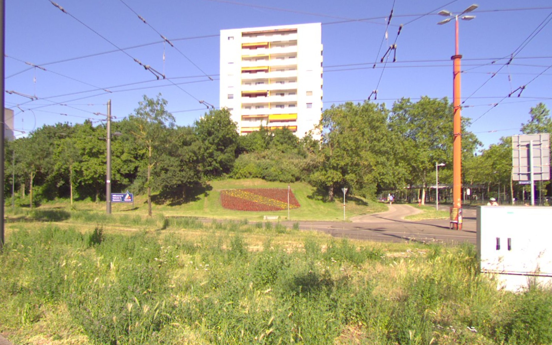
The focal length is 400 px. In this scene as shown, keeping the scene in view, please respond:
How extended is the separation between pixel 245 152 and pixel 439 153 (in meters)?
34.0

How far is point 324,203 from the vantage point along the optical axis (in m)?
47.9

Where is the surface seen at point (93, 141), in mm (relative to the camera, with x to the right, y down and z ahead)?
(-24601, -4121, 52210)

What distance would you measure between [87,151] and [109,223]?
3323 centimetres

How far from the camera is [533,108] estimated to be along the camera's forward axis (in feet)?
190

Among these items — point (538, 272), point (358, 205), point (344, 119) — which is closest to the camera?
point (538, 272)

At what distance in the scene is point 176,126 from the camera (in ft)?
86.0

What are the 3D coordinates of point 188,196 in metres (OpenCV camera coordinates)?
(-10.96, 2.87, 49.21)

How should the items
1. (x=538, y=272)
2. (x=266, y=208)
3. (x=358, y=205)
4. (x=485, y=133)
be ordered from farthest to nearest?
(x=358, y=205) → (x=266, y=208) → (x=485, y=133) → (x=538, y=272)

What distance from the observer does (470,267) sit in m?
7.13

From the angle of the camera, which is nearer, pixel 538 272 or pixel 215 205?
pixel 538 272

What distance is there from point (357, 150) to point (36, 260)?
42.6 m

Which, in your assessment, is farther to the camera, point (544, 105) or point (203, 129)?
point (544, 105)

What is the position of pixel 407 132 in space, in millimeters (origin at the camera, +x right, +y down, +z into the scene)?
(23092, -6731, 73631)

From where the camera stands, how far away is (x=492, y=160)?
81.5 metres

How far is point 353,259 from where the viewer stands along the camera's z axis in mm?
8767

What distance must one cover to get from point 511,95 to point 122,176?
53484 mm

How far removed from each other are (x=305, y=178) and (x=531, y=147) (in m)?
27.9

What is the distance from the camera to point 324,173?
46.3m

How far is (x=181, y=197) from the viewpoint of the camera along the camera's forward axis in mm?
49024

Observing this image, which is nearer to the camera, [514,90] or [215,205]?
[514,90]

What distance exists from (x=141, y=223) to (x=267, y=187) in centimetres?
3266

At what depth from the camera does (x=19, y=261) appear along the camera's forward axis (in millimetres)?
6736
